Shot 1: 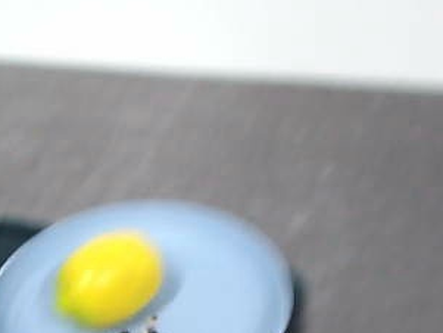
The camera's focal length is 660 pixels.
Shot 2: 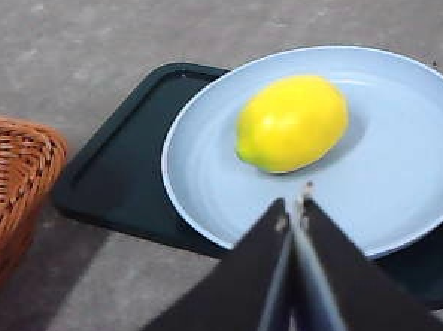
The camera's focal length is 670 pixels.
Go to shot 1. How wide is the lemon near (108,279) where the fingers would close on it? 7.1 centimetres.
